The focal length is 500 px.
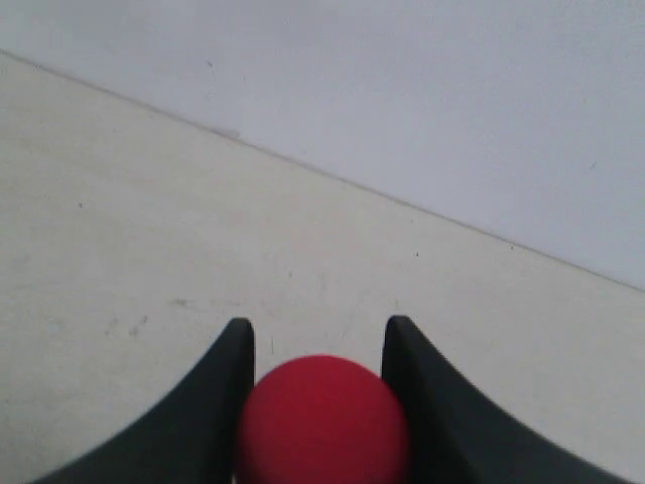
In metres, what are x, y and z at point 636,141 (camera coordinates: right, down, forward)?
(0.160, -0.040, 0.254)

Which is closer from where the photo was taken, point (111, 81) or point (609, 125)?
point (609, 125)

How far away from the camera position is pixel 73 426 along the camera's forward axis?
26.3 centimetres

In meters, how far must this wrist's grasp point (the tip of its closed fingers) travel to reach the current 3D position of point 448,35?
0.176

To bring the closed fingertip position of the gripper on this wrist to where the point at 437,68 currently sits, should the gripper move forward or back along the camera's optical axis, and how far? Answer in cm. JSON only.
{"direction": "forward", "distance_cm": 13.2}

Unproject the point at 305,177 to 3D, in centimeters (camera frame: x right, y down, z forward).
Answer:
(-1.1, -3.0, 35.1)

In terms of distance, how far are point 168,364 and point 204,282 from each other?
0.168 ft

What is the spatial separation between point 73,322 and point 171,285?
56 mm

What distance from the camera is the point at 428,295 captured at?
33.2 centimetres

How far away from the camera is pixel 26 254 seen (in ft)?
0.961

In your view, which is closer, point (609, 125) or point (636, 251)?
point (609, 125)

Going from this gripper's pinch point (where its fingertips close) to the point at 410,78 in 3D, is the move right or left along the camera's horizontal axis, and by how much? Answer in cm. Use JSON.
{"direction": "right", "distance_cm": 4.8}

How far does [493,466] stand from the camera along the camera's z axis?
6.3 cm

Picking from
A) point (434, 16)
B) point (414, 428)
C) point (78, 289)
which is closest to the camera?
point (414, 428)

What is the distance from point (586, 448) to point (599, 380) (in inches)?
1.78

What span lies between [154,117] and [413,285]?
0.212 m

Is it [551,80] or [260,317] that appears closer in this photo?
[551,80]

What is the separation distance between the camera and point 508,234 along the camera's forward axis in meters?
0.360

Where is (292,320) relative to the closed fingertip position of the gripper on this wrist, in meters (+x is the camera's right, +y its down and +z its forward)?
(-0.017, 0.030, 0.188)

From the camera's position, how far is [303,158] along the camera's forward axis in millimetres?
353

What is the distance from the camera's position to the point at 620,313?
13.99 inches

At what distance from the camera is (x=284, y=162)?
352 millimetres

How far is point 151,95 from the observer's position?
13.55 inches

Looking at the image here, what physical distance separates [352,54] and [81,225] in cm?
19.1

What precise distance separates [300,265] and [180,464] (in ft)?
0.854

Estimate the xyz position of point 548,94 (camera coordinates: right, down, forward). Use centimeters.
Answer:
(11.2, -6.2, 24.6)

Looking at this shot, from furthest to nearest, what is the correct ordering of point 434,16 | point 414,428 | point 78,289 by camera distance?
1. point 78,289
2. point 434,16
3. point 414,428
